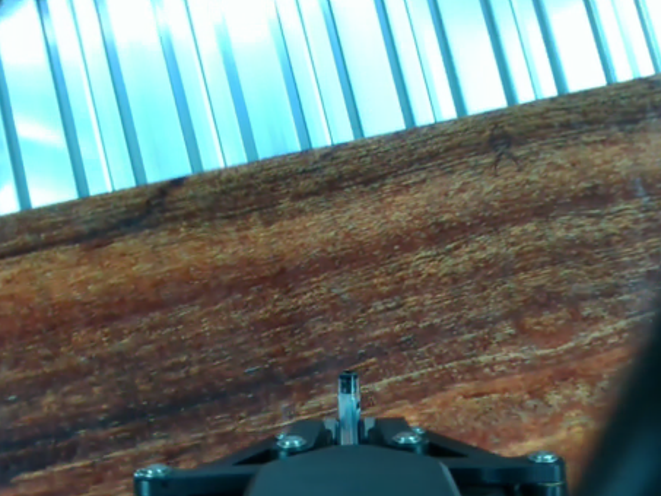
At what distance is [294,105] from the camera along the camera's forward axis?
49.3 cm

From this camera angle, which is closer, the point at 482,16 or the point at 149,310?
the point at 149,310

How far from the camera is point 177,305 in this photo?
469mm

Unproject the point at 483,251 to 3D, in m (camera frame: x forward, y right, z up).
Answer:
(0.485, 0.114, -0.003)

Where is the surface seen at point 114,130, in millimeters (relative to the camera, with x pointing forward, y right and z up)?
(484, -155, 85)

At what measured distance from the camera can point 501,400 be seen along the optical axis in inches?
18.55

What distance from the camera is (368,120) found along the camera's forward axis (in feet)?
1.621

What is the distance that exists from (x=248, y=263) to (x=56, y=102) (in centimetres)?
18.0

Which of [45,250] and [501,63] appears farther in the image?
[501,63]

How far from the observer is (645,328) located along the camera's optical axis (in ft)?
1.583

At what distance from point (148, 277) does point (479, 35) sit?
307 millimetres

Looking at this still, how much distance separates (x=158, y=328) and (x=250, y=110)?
0.564ft

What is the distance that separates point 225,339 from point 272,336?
33 mm

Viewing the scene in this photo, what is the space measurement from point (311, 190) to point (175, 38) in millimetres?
151

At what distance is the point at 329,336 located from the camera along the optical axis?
47.1 centimetres

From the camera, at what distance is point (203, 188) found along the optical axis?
480 mm

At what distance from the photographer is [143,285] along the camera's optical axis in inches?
18.52

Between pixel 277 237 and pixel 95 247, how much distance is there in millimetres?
128

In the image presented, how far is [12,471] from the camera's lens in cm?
45.1

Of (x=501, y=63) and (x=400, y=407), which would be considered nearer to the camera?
(x=400, y=407)

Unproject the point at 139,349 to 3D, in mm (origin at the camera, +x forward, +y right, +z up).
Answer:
(465, -133, -71)
